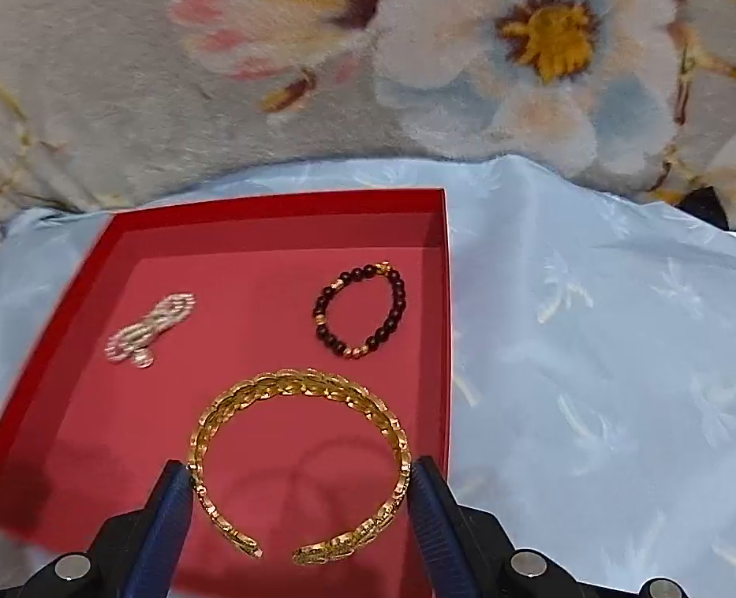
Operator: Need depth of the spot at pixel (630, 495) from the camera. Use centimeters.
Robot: 20.7 cm
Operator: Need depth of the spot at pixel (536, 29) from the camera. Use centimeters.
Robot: 27.1 cm
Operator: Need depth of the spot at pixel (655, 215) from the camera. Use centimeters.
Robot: 33.6 cm
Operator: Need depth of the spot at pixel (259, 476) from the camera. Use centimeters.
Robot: 23.4 cm
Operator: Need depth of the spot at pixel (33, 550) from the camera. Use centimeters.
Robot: 20.1 cm
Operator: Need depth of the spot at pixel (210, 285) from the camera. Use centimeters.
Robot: 33.1 cm
